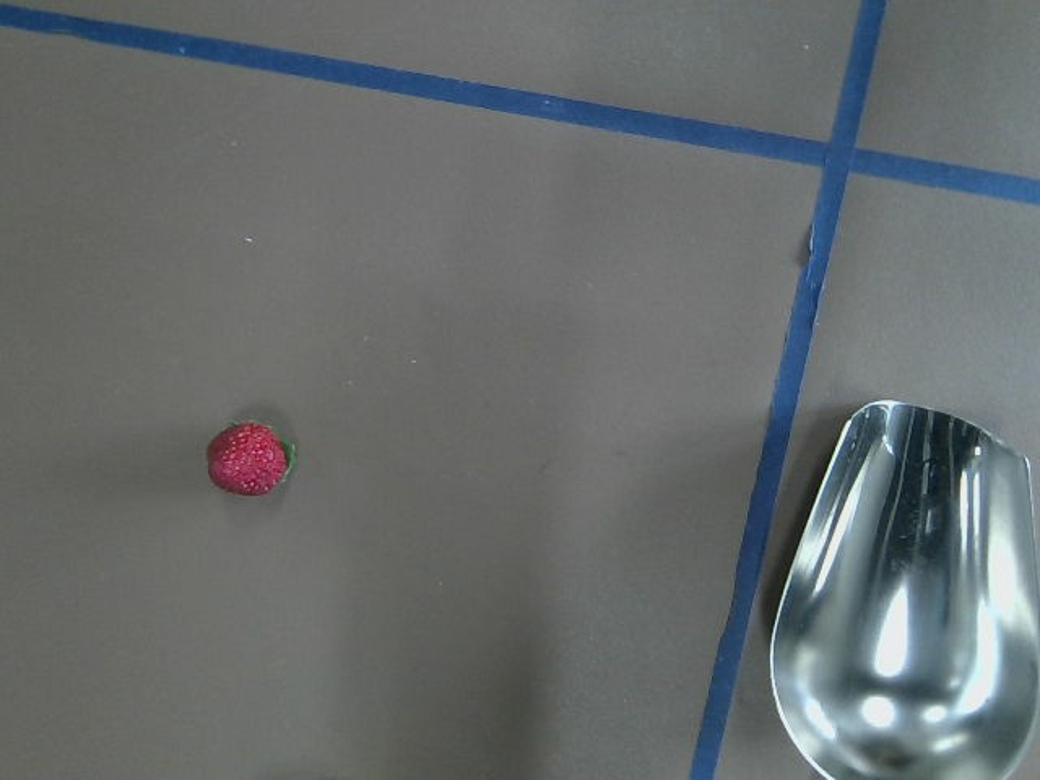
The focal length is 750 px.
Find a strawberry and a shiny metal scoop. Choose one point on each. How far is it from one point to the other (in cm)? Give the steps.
Strawberry: pixel (247, 455), depth ≈ 31.0 cm
Shiny metal scoop: pixel (904, 654), depth ≈ 29.1 cm
Offset across the image ≈ 27.2 cm
Depth offset = 31.0 − 29.1 = 1.9 cm
Straight-line distance = √(offset across the image² + depth offset²) = √(27.2² + 1.9²) = 27.3 cm
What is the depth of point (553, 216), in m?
0.32
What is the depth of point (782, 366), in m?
0.31
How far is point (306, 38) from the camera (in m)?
0.33
